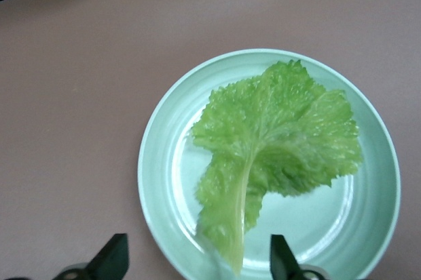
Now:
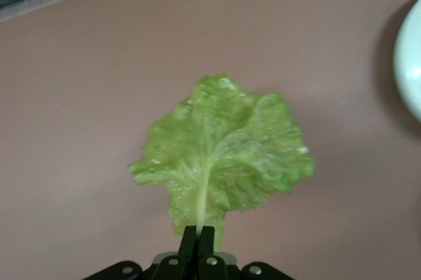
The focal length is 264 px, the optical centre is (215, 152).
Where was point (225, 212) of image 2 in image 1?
moved
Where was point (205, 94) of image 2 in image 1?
moved
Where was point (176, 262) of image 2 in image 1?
on the gripper
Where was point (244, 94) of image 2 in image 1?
moved
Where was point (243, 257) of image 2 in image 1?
out of view
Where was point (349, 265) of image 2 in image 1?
out of view
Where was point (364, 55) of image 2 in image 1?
[120, 173]
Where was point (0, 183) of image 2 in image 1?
out of view
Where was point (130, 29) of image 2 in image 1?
out of view
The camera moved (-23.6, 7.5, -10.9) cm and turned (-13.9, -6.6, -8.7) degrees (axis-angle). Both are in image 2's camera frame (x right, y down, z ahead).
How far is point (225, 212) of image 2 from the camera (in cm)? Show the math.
Match in image 1: it moved, so can't triangulate
Depth ≈ 20.6 cm
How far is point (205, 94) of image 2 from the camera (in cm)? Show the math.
Match in image 1: it moved, so can't triangulate
Depth ≈ 20.8 cm
